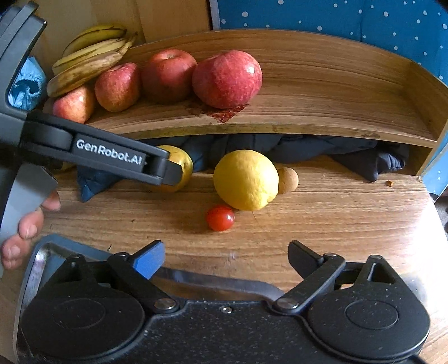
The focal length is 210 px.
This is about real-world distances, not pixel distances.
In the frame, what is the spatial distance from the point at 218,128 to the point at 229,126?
0.011m

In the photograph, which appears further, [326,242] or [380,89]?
[380,89]

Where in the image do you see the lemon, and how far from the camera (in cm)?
[245, 179], 17.0 cm

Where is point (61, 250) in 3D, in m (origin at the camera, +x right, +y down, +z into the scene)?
(-0.191, 0.067, 0.176)

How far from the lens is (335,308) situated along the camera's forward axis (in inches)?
1.95

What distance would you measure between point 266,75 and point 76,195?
0.302 metres

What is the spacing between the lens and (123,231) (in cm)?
20.0

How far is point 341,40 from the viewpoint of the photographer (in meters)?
0.176

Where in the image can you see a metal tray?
[40,257]

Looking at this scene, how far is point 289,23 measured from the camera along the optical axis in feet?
0.595

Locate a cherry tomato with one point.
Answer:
[220,217]

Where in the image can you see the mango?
(183,164)

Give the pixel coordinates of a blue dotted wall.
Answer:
[336,20]

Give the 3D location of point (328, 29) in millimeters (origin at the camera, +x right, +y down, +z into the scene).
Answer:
(127, -206, 180)

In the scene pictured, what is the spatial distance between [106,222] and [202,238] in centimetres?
11.6

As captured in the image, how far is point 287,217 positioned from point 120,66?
254mm

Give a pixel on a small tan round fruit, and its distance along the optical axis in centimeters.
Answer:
(287, 180), 19.8 centimeters

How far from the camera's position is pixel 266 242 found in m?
0.182

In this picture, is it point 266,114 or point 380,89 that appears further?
point 380,89

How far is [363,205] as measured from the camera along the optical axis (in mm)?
191

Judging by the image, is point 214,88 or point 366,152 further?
point 366,152

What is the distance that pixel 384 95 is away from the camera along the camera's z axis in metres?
0.205

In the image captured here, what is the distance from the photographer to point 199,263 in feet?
0.576
